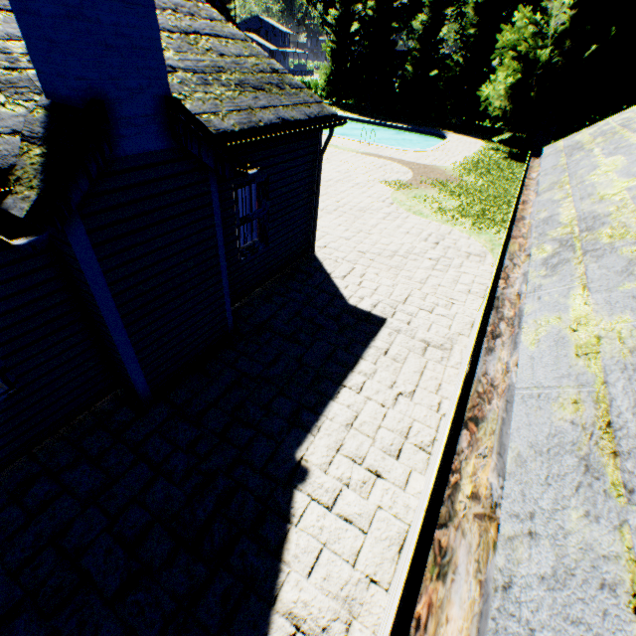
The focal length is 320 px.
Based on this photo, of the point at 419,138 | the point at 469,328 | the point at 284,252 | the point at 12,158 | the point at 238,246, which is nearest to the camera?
the point at 12,158

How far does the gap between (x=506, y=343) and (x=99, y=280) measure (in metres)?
4.07

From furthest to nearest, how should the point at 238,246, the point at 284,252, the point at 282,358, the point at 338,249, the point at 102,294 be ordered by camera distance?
the point at 338,249, the point at 284,252, the point at 238,246, the point at 282,358, the point at 102,294

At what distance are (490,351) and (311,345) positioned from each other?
15.4ft

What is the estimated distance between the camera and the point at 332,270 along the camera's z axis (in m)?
8.67

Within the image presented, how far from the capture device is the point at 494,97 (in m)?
22.7

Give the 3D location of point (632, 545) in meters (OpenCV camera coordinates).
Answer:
(0.76, 0.55, 0.77)

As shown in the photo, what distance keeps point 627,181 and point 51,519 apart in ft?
22.6

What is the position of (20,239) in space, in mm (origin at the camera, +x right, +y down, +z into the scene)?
(-2464, -646, 2633)

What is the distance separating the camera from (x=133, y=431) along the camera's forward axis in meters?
4.69

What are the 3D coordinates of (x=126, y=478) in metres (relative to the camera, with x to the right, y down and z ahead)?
(-2.52, 2.11, 4.19)

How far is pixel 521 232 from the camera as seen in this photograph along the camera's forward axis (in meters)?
3.32

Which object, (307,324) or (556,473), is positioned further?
(307,324)

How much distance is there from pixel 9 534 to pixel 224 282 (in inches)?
161

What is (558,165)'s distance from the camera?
4.36m

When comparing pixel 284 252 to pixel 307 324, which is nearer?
pixel 307 324

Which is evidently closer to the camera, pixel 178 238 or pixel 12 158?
pixel 12 158

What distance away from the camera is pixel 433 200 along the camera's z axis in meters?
14.0

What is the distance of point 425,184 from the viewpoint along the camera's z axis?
1577cm

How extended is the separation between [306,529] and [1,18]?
6.59 metres

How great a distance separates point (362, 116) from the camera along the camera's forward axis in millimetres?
32125

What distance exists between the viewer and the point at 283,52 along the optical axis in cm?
7438

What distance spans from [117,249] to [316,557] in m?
4.27
